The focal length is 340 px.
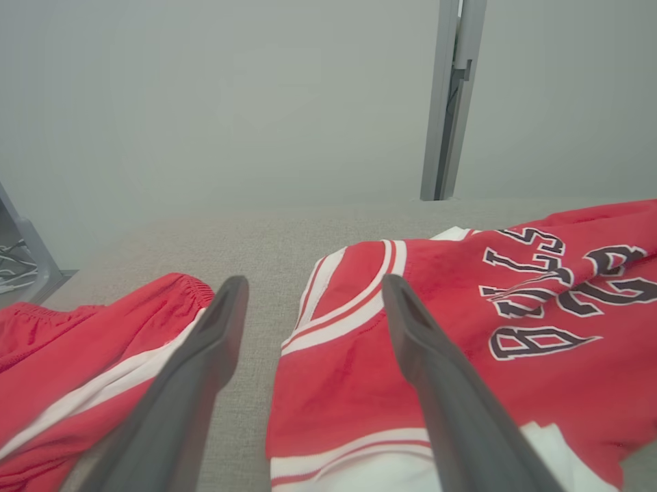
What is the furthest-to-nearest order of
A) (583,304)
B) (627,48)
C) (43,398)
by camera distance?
(627,48)
(583,304)
(43,398)

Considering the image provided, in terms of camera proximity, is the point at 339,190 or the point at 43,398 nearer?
the point at 43,398

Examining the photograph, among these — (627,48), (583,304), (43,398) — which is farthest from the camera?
(627,48)

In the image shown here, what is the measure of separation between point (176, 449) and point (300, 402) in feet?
0.41

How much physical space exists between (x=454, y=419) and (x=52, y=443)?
203 mm

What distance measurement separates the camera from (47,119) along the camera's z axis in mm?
661

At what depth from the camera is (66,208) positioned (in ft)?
2.53

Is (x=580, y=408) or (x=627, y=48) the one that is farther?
(x=627, y=48)

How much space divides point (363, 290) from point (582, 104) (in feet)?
2.16

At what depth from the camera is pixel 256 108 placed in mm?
645

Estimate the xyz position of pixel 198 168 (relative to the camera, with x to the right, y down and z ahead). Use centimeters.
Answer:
(-27.4, -16.3, 71.0)

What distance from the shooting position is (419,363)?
77mm

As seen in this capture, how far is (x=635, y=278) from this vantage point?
24.8 cm

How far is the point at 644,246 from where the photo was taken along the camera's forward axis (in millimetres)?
257

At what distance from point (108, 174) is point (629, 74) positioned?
1.03 m

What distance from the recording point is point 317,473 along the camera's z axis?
0.493 ft

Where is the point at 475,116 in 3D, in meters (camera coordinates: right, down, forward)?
(0.276, -0.244, 0.649)

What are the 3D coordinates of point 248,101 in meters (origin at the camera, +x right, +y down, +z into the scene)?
(-0.150, -0.271, 0.639)

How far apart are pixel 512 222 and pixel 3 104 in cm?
93.7

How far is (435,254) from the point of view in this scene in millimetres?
239

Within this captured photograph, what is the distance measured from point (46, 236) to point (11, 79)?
0.37 meters

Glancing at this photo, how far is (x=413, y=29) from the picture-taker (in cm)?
57.2
